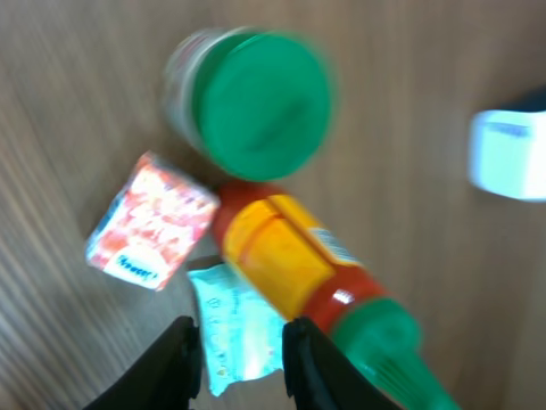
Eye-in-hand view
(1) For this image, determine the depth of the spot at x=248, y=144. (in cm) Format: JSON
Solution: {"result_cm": 16.8}
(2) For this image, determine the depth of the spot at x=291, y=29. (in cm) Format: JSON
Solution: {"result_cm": 24.6}
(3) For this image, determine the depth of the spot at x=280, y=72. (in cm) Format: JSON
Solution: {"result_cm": 16.1}
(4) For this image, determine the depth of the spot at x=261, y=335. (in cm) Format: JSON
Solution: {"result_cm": 29.4}
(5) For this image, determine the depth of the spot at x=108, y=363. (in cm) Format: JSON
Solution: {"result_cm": 27.7}
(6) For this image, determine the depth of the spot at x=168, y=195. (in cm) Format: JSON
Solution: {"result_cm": 22.1}
